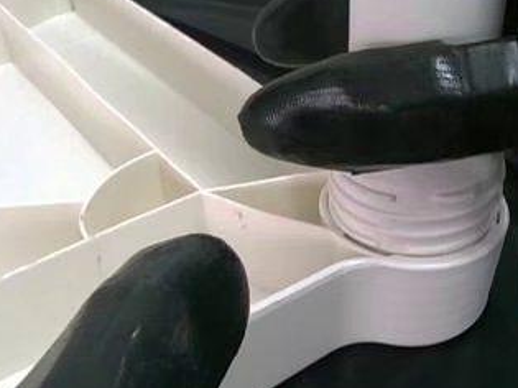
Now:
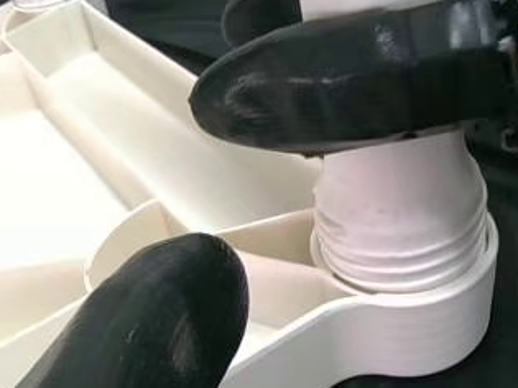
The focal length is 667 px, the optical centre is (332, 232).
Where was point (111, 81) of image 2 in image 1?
[90, 40]
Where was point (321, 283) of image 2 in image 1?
[330, 243]
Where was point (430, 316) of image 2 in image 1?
[440, 282]
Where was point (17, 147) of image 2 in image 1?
out of view
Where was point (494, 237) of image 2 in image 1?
[504, 209]
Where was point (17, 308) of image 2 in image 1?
out of view
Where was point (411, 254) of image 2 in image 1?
[428, 219]
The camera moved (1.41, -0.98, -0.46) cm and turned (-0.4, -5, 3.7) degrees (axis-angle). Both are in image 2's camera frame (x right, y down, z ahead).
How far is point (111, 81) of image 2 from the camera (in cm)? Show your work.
Match in image 1: (90, 40)
Lens distortion: small
Corrected for the turn = (90, 40) rotated by (0.4, 5, -3.7) degrees = (142, 54)
Disparity in x = 142 − 111 = 31 px
Pixels from centre = 142 − 332 = -190 px
Depth = (focal length × move right − pixels from centre × move ahead) / disparity = (667 × 1.41 − (-190) × (-0.46)) / 31 = (940.47 − 87.4) / 31 = 853.07 / 31 = 27.5 cm
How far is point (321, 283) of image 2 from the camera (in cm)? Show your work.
Match in image 1: (330, 243)
Lens distortion: small
Corrected for the turn = (330, 243) rotated by (0.4, 5, -3.7) degrees = (389, 237)
Disparity in x = 389 − 321 = 68 px
Pixels from centre = 389 − 332 = 57 px
Depth = (focal length × move right − pixels from centre × move ahead) / disparity = (667 × 1.41 − 57 × (-0.46)) / 68 = (940.47 − (-26.22)) / 68 = 966.69 / 68 = 14.2 cm
